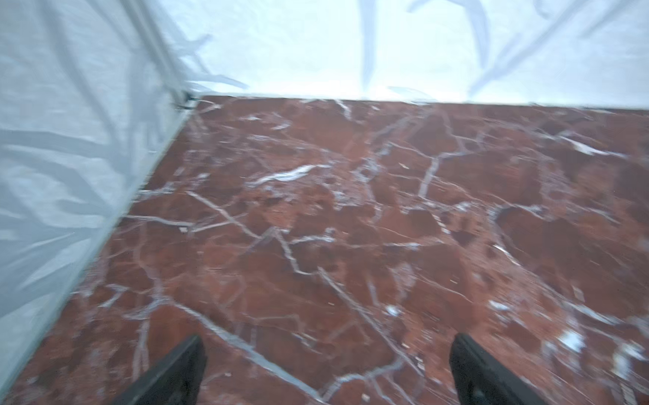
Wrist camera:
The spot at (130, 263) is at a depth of 0.311 m.
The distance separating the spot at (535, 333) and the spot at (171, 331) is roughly 0.374 m.
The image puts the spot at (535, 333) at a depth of 0.246 m.
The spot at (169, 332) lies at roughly 0.264 m from the camera.
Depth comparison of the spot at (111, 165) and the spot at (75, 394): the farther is the spot at (111, 165).
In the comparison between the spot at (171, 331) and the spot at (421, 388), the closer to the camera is the spot at (421, 388).
